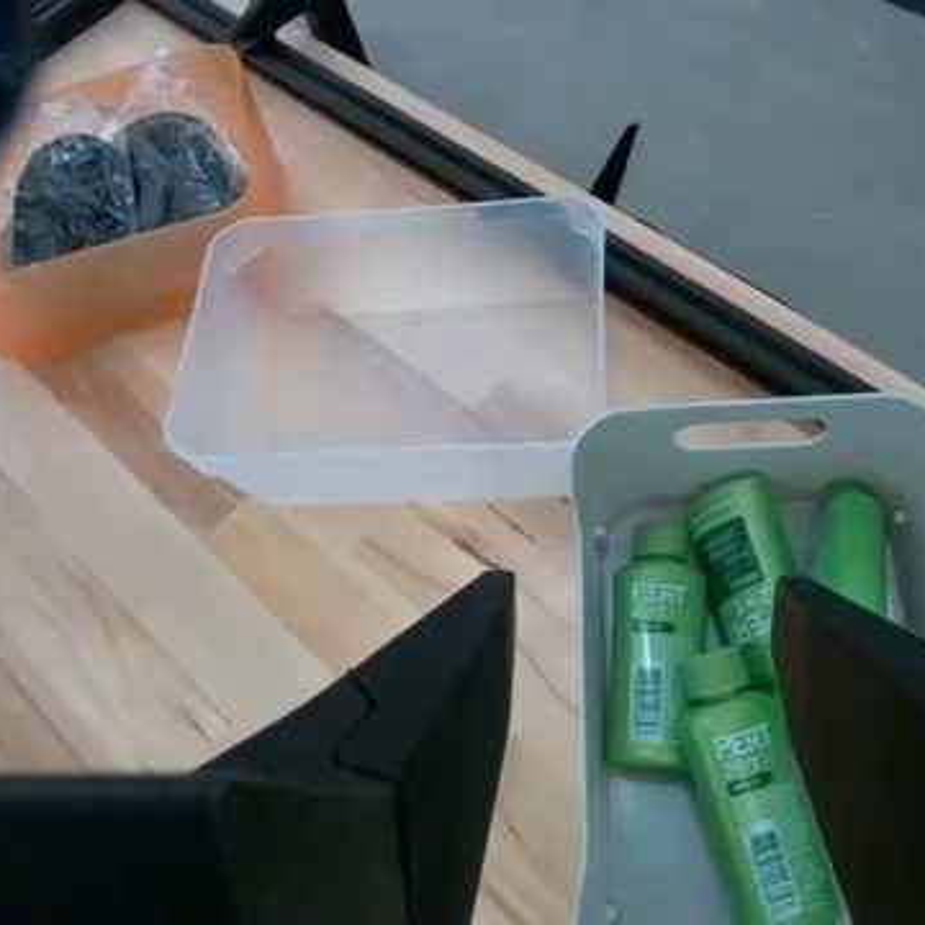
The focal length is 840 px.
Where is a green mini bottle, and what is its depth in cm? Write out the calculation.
Location: (659, 594)
Edges: (651, 768), (665, 524)
Apparent span = √((665 - 651)² + (768 - 524)²) = 244 px
True span ≈ 9.6 cm
Distance = focal length × true span / apparent span = 840 × 9.6 / 244 = 33.0 cm
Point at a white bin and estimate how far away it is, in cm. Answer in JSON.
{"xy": [887, 445], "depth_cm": 32.1}
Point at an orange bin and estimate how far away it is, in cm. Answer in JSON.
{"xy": [42, 309], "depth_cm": 42.5}
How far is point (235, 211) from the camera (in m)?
0.407
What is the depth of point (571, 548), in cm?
38.0
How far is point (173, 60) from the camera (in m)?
0.451
